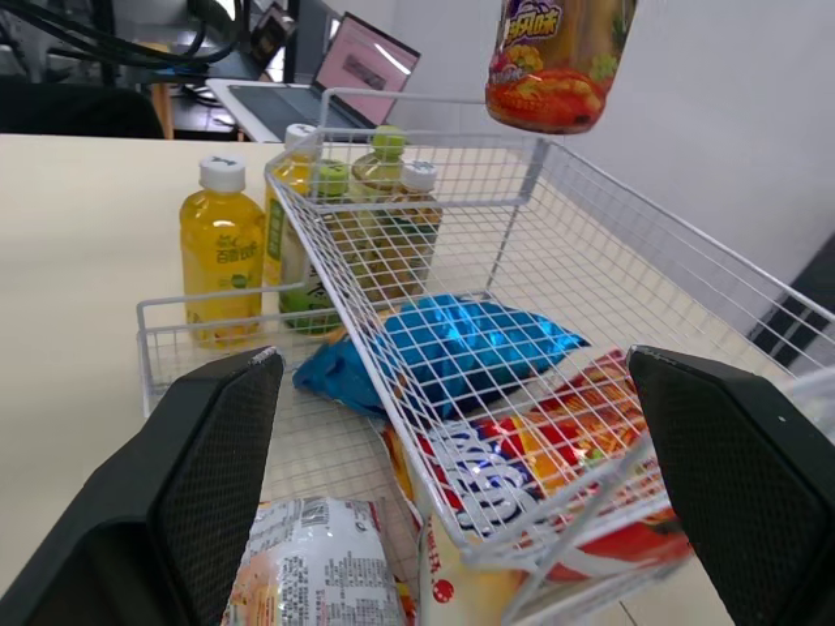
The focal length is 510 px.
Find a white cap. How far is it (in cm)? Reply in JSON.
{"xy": [419, 175], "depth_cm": 40.6}
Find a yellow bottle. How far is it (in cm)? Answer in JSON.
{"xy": [222, 222], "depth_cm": 35.3}
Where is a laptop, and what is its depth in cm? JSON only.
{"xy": [367, 59], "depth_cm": 118.2}
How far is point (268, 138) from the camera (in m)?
1.021
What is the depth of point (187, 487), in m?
0.061
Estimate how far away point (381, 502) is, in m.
0.318
